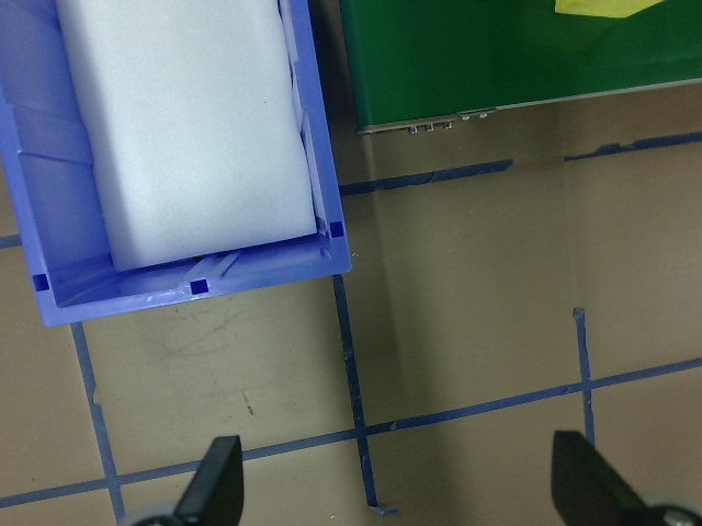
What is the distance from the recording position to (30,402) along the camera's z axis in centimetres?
46.2

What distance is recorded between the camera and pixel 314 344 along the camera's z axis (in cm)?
48.3

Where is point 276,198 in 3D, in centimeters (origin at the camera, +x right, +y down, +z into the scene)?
(-6.7, -5.5, 43.1)

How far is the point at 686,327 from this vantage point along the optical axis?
0.524m

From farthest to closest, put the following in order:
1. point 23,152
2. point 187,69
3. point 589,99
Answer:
1. point 589,99
2. point 187,69
3. point 23,152

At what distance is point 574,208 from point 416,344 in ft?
0.665

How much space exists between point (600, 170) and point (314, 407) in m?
0.360

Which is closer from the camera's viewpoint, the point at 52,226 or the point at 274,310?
the point at 52,226

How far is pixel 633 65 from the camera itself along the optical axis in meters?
0.417

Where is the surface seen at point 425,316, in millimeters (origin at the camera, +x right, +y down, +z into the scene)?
(67, 51, 492)

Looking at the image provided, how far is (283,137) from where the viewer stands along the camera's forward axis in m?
0.425

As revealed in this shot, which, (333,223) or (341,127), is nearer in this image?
(333,223)

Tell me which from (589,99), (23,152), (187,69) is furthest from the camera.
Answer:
(589,99)

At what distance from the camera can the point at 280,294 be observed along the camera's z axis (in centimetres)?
47.3

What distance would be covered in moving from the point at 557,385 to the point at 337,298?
244 mm

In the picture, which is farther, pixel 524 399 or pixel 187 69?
pixel 524 399

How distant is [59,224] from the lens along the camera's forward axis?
348 millimetres

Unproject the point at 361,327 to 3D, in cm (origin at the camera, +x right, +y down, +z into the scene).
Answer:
(0.6, 6.1, 48.6)

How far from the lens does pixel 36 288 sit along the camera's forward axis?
0.321 m

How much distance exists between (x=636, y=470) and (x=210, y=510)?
0.569 m

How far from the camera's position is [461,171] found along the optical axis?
47.6 centimetres

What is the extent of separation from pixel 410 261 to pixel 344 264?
15.3 centimetres

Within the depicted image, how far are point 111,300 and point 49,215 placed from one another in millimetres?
72
